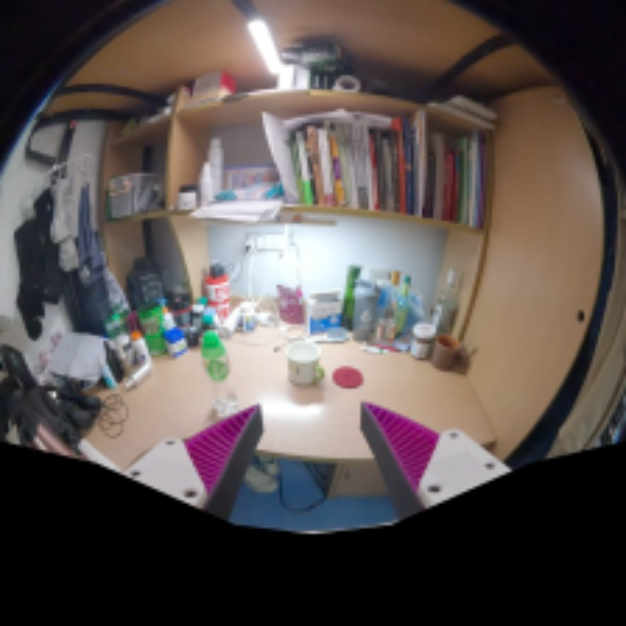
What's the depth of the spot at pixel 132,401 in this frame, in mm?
Around 516 millimeters
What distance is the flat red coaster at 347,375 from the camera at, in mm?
Around 707 millimeters
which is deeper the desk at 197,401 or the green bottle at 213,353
The desk
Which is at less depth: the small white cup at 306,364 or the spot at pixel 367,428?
The spot at pixel 367,428
